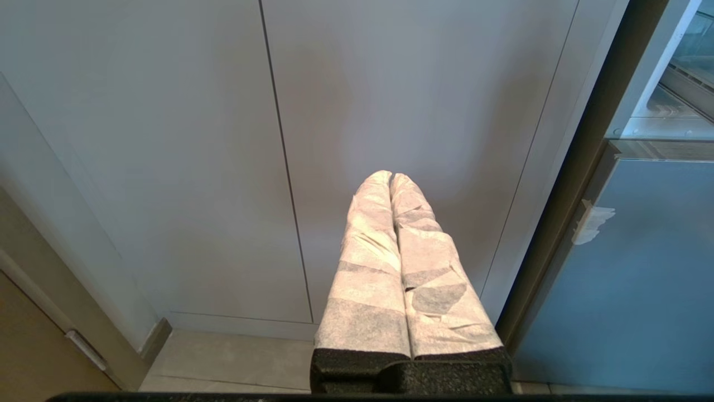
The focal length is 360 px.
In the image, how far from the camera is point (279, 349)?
1.18 metres

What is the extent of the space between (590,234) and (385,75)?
479 millimetres

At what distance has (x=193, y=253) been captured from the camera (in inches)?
37.44

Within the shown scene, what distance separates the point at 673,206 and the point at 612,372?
61.5cm

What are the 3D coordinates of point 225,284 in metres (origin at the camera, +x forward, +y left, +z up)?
(1.035, 0.378, -0.228)

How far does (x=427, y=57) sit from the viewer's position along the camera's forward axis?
1.920 ft

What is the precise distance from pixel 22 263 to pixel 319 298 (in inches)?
25.67

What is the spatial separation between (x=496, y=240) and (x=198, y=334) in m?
1.00

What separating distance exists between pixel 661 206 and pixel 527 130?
0.846 ft

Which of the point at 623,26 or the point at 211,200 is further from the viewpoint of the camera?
the point at 211,200

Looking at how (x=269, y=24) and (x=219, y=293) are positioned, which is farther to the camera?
(x=219, y=293)

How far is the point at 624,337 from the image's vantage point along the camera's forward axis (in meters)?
0.88

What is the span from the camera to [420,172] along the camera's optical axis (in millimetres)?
729

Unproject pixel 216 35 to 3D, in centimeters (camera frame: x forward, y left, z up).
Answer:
(58.6, 22.9, 27.2)

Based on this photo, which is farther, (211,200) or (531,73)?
(211,200)

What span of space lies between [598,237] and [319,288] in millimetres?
674

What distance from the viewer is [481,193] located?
754mm

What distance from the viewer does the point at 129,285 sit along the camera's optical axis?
3.346 ft

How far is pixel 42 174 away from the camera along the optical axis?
0.72 m

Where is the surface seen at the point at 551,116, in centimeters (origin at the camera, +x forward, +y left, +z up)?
(63.6, -33.9, 15.3)

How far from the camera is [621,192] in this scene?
2.012 ft
